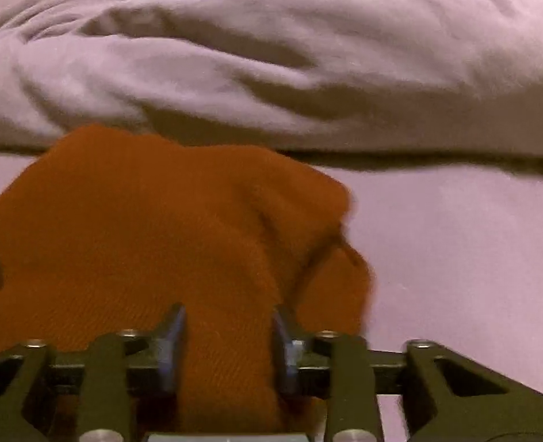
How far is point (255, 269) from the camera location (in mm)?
168

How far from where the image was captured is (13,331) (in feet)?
0.46

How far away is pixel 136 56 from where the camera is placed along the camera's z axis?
41.2cm

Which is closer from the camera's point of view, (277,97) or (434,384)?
(434,384)

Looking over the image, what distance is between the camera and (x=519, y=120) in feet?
1.16

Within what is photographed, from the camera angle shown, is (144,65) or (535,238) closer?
(535,238)

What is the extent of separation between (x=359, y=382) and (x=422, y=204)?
269 millimetres

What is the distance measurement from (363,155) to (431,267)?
0.16 m

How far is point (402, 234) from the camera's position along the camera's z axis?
11.56 inches

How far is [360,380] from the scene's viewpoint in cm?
7.8

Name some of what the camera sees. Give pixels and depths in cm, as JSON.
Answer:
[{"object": "bunched lilac duvet", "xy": [280, 65], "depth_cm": 37.8}]

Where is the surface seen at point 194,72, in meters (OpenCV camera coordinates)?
(-0.072, -0.143, 0.393)

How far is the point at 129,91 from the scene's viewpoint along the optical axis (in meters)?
0.39

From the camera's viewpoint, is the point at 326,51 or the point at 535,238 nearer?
the point at 535,238

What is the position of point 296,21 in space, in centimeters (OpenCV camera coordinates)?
(2.6, -18.6, 37.0)

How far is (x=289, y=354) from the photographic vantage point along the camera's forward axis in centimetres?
9.9

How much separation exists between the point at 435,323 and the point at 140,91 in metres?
0.33

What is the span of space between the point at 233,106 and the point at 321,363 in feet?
1.04
